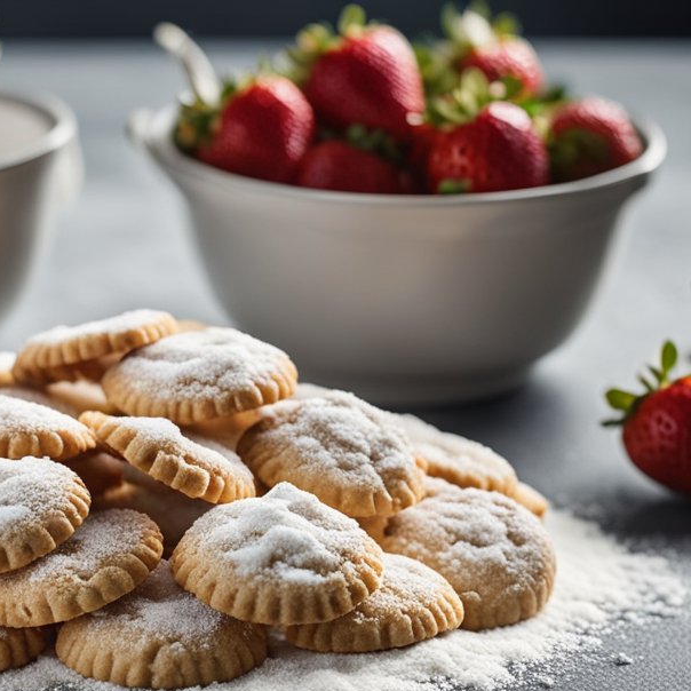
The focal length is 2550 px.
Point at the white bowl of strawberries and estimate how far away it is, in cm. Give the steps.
Pixel: (402, 205)
Opposite edges: (135, 139), (619, 238)
Apparent span = sqrt((619 - 135)^2 + (238 - 139)^2) = 494 px
Physical span ≈ 13.3 cm
Depth = focal length * physical span / apparent span = 2550 * 13.3 / 494 = 68.7 cm
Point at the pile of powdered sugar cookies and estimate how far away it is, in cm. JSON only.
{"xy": [143, 516], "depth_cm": 57.4}
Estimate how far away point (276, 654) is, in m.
0.56
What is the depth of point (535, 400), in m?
0.70
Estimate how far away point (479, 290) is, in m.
0.68
